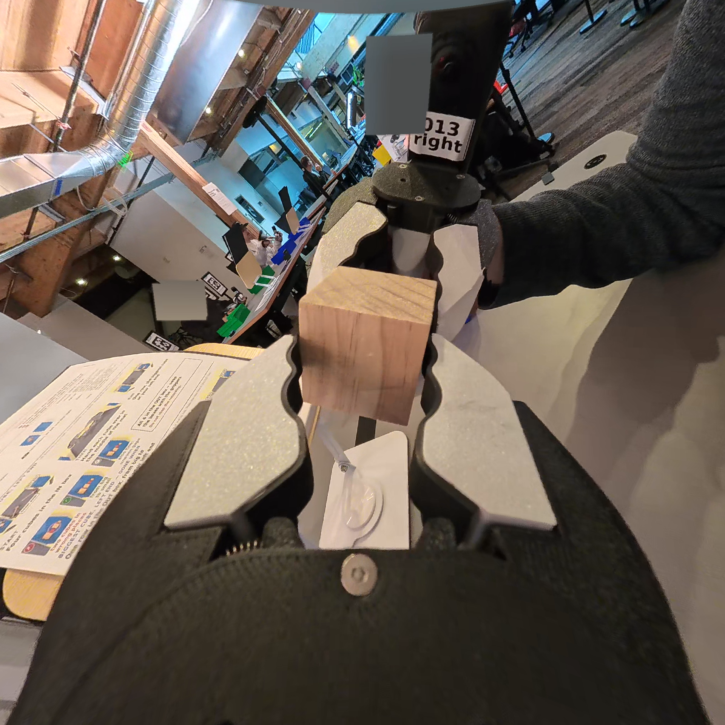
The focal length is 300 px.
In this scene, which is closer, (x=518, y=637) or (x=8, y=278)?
(x=518, y=637)

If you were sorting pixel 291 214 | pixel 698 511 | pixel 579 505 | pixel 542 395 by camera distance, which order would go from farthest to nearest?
pixel 291 214
pixel 542 395
pixel 698 511
pixel 579 505

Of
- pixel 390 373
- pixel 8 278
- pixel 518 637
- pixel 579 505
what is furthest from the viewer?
pixel 8 278

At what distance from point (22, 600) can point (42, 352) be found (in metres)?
4.87

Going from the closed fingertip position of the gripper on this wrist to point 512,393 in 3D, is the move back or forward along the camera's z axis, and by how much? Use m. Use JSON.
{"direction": "forward", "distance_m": 0.260}

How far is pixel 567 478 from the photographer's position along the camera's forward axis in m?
0.07

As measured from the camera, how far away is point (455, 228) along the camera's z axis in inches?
7.16

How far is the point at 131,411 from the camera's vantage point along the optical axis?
0.39 meters

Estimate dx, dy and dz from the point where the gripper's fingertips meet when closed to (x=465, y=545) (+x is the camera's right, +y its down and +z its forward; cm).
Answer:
(2.2, 5.1, -7.6)

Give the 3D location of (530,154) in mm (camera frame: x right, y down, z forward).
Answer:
(1240, -1535, 2242)

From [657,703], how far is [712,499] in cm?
30.3

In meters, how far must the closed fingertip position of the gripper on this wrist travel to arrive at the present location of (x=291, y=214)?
3.90

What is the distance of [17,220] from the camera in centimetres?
393.4

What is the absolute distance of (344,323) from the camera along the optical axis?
116mm

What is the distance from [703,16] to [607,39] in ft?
13.42

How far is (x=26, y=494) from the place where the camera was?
316 mm

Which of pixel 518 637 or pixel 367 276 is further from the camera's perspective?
pixel 367 276

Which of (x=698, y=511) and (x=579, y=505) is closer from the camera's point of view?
(x=579, y=505)

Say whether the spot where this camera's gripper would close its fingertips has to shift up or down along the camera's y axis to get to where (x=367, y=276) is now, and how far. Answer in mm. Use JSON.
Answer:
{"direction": "up", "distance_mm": 29}

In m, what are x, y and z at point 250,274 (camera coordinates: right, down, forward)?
(-1.005, -0.788, 2.730)

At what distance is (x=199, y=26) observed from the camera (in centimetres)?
322.0

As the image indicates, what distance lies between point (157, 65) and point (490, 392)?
455.9 cm

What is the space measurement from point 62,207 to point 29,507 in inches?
242.28

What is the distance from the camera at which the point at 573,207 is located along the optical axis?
0.28m

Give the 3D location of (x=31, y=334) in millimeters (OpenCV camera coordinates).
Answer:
(-3931, -329, 3609)

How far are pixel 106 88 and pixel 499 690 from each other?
5.39 m

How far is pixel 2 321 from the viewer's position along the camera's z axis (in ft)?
11.35
